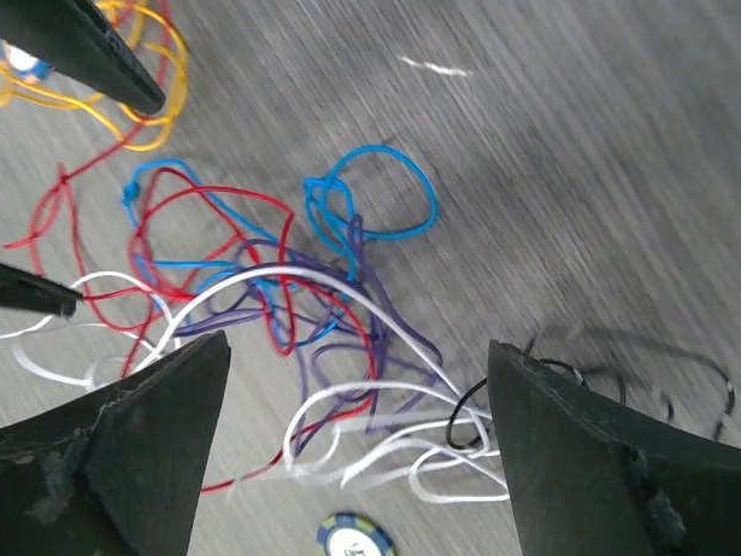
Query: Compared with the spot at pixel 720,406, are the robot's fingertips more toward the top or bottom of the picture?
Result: top
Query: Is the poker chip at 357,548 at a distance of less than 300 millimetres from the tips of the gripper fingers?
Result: yes
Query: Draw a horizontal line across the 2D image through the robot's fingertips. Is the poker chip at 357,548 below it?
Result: yes
